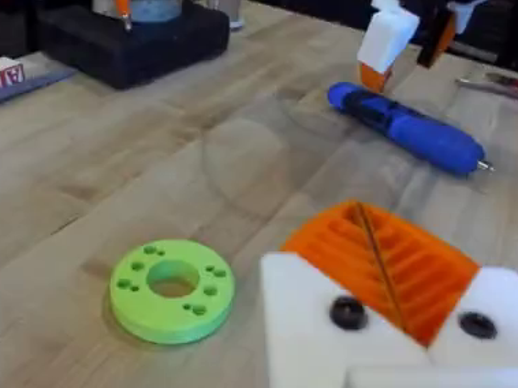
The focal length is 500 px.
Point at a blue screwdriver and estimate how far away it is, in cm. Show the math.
Location: (438, 142)
Endpoints: (329, 88), (492, 170)
Span in pixels = √((492 - 329)² + (170 - 88)²) = 182 px
Actual span ≈ 21.6 cm
Depth = focal length · actual span / span in pixels = 500 · 21.6 / 182 = 59.3 cm
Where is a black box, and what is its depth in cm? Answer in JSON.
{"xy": [122, 56], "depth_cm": 61.4}
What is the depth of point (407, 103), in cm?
70.4
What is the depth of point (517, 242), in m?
0.469
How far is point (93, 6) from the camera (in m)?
0.700
